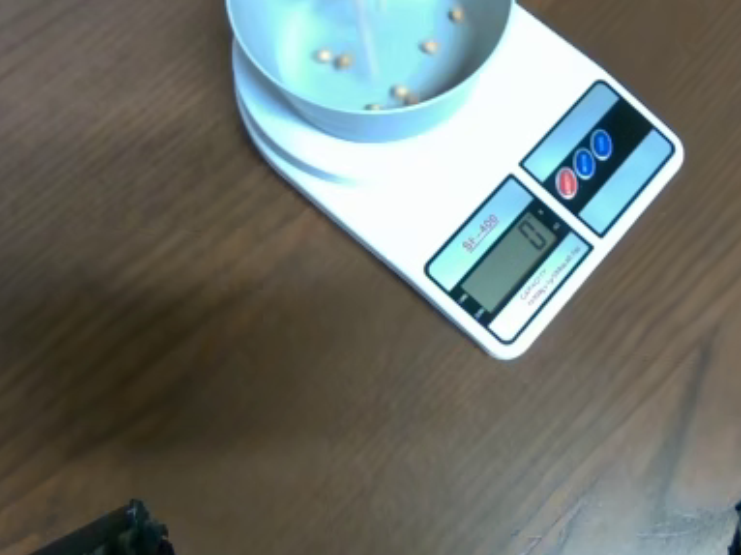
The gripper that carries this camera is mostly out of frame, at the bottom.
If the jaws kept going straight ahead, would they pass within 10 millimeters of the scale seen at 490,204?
No.
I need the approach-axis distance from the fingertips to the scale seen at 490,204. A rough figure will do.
Approx. 9 inches.
